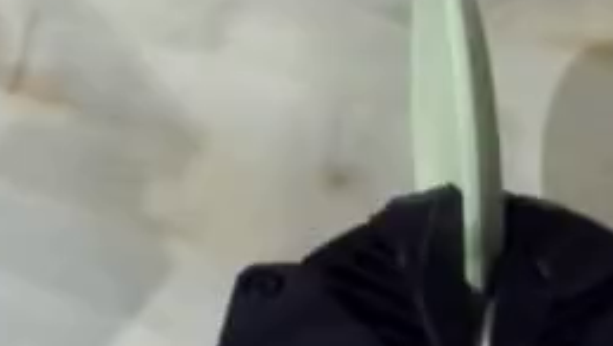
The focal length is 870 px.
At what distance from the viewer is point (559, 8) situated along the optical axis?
0.38 m

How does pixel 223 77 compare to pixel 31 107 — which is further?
pixel 31 107

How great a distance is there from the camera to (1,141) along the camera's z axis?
1.677 feet

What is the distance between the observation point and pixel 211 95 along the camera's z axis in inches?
18.03

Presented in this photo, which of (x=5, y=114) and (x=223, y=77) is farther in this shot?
(x=5, y=114)

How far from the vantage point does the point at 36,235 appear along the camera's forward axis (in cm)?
49.7

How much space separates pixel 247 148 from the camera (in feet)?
1.47

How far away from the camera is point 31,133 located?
50.3cm

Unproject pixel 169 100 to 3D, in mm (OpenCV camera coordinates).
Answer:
(-69, -38, 469)

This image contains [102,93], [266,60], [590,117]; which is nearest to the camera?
[590,117]

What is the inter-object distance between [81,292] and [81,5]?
6.03 inches

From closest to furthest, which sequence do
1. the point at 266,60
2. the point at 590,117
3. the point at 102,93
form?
the point at 590,117, the point at 266,60, the point at 102,93

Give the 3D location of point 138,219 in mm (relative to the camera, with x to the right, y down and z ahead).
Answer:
(-84, 23, 471)

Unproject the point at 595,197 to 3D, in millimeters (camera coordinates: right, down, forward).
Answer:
(129, 11, 373)

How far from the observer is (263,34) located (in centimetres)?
44.8

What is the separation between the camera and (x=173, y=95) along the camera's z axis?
46.8cm

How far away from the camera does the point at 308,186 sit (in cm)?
43.2

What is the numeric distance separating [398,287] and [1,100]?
0.41 m

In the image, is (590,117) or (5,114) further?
(5,114)

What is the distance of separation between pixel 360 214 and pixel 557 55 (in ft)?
0.39

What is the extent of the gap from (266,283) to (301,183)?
0.920 feet

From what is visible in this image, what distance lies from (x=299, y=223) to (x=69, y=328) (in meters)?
0.14

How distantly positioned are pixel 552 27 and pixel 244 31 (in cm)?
15.8
